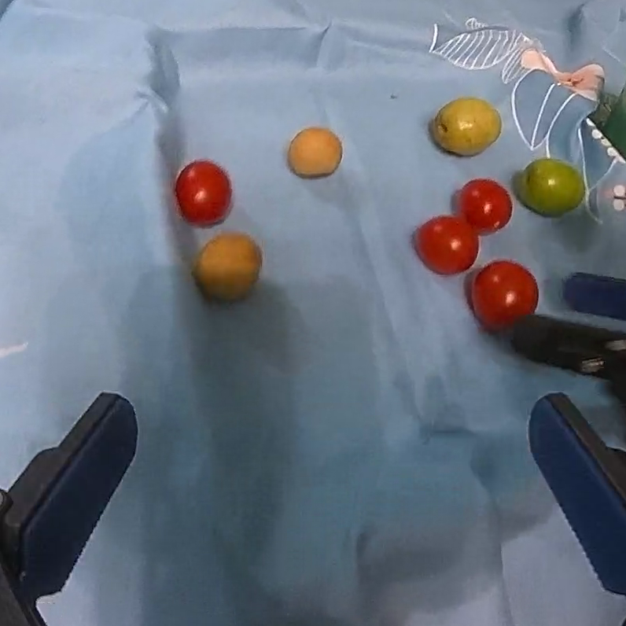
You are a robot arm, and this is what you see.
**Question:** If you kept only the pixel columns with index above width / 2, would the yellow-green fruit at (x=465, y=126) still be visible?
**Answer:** yes

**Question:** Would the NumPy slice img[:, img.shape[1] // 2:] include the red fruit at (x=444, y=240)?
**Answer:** yes

